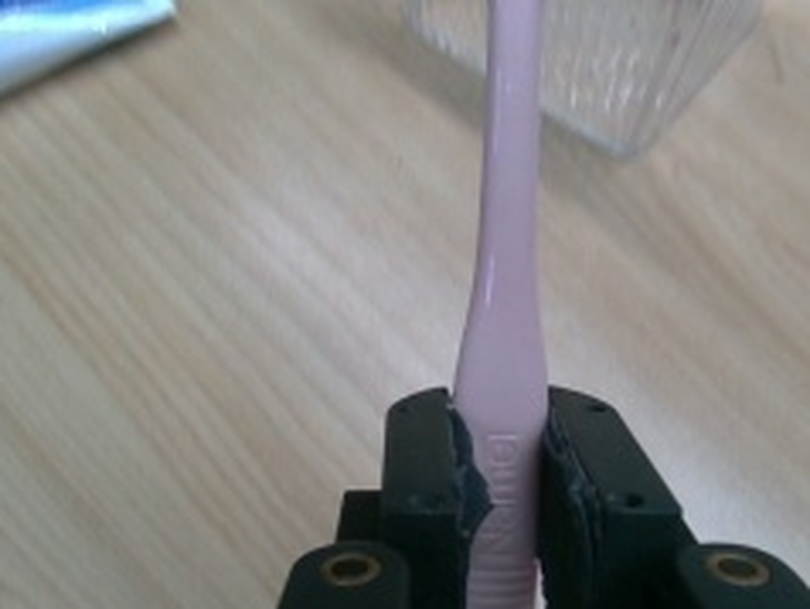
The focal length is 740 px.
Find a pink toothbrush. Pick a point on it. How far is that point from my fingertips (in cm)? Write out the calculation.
Where the fingertips would meet: at (489, 450), depth ~ 11.2 cm
Pink toothbrush: at (498, 386), depth ~ 9.0 cm
Forward = object depth - fingertip depth = 9.0 - 11.2 = -2.2 cm
Right of the fingertips ~ -0.1 cm
Down from the fingertips ~ -0.9 cm
Straight-line distance = sqrt(forward**2 + right**2 + down**2) = sqrt((-2.2)**2 + (-0.1)**2 + (-0.9)**2) = 2.4 cm
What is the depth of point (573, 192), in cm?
23.3
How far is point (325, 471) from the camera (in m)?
0.209
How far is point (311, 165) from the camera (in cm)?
24.1
